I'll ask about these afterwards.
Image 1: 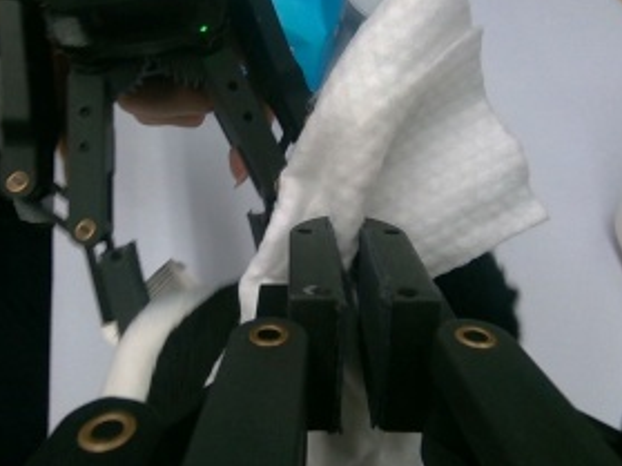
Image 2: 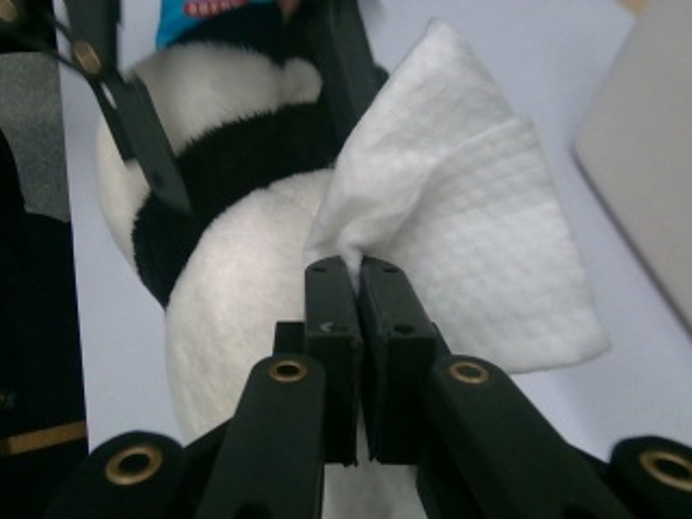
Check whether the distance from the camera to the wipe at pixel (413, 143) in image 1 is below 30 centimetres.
yes
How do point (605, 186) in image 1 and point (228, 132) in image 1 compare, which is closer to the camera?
point (228, 132) in image 1
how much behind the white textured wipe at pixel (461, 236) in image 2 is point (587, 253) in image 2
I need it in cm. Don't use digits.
nineteen centimetres
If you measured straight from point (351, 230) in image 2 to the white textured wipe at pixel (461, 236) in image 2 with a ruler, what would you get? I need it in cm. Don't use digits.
three centimetres
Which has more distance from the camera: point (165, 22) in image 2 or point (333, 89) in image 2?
point (165, 22) in image 2
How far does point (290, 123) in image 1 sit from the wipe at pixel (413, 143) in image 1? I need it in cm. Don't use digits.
five centimetres
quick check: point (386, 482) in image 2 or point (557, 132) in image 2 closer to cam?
point (386, 482) in image 2
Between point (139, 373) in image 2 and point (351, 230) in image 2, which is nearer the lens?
point (351, 230) in image 2
